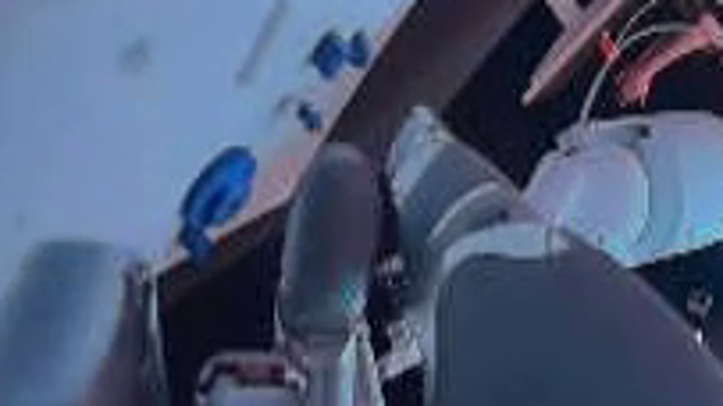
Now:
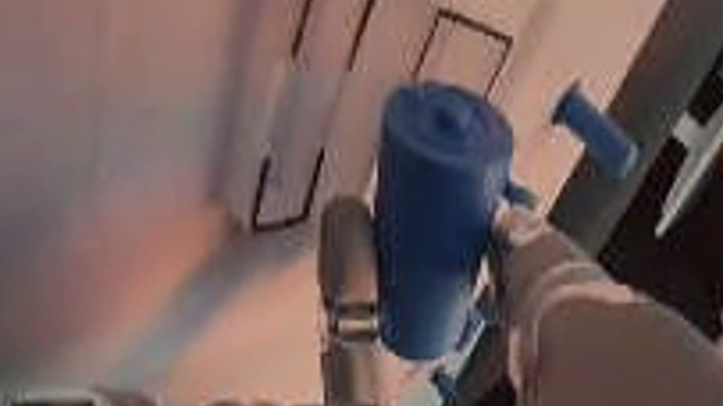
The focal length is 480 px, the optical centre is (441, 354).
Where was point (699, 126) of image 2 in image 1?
[578, 6]
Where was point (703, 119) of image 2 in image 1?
[583, 1]
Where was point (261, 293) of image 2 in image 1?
out of view
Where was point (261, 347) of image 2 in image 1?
out of view
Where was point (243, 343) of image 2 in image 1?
out of view
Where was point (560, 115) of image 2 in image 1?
out of view
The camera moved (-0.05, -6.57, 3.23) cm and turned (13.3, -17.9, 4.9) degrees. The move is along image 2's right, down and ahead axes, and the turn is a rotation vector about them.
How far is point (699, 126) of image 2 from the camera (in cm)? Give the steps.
Same point in image 1: (578, 6)
Lens distortion: too large to triangulate
Depth ≈ 132.2 cm
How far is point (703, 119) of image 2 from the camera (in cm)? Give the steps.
Same point in image 1: (583, 1)
Lens distortion: too large to triangulate
Depth ≈ 131.8 cm
